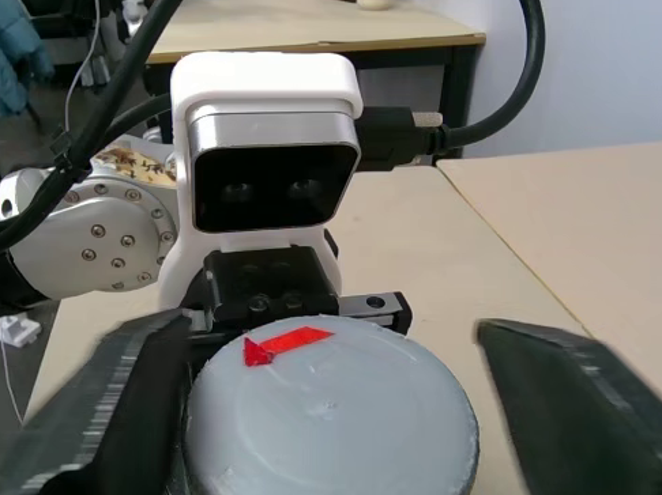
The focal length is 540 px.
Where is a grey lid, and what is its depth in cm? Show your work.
Location: (333, 449)
Endpoints: (188, 420), (478, 452)
Size in the image = sqrt((478 - 188)^2 + (452 - 420)^2) = 292 px
Physical size ≈ 4.7 cm
Depth = focal length * physical size / size in the image = 540 * 4.7 / 292 = 8.7 cm
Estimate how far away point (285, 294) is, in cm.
15.7
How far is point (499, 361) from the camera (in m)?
0.09
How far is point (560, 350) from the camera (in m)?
0.08
